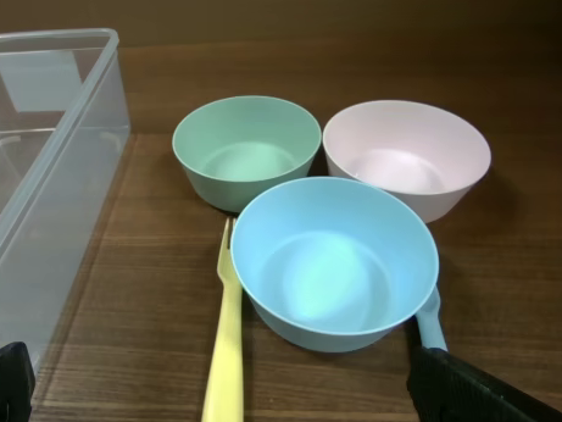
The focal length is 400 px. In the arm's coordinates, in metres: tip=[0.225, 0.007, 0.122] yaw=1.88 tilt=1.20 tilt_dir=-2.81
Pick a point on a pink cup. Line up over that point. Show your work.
Pink cup: at (401, 145)
Going straight down, the gripper lands: below the picture
Gap right in the picture: about 0.144 m
Gap up in the picture: about 0.254 m
Picture right, in the arm's axes = (cos(yaw), sin(yaw)) = (cos(1.88), sin(1.88)) = (-0.304, 0.953)
Picture up, in the arm's axes = (-sin(yaw), cos(yaw)) = (-0.953, -0.304)
Move = gap right * picture right + gap up * picture up = 0.144 * (-0.304, 0.953) + 0.254 * (-0.953, -0.304) = (-0.286, 0.060) m
Target = tip + move = (0.225, 0.007) + (-0.286, 0.060) = (-0.061, 0.067) m
Length of the move = sqrt((-0.286)^2 + 0.060^2) = 0.292 m
Lined up before moving (within 0.02 m)? 0.292 >= 0.02, so no
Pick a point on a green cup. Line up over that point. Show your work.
Green cup: at (248, 139)
Going straight down, the gripper lands: below the picture
Gap right in the picture: about 0.006 m
Gap up in the picture: about 0.279 m
Picture right, in the arm's axes = (cos(yaw), sin(yaw)) = (cos(1.88), sin(1.88)) = (-0.304, 0.953)
Picture up, in the arm's axes = (-sin(yaw), cos(yaw)) = (-0.953, -0.304)
Move = gap right * picture right + gap up * picture up = 0.006 * (-0.304, 0.953) + 0.279 * (-0.953, -0.304) = (-0.268, -0.079) m
Target = tip + move = (0.225, 0.007) + (-0.268, -0.079) = (-0.043, -0.072) m
Length of the move = sqrt((-0.268)^2 + (-0.079)^2) = 0.279 m
Lined up before moving (within 0.02 m)? 0.279 >= 0.02, so no
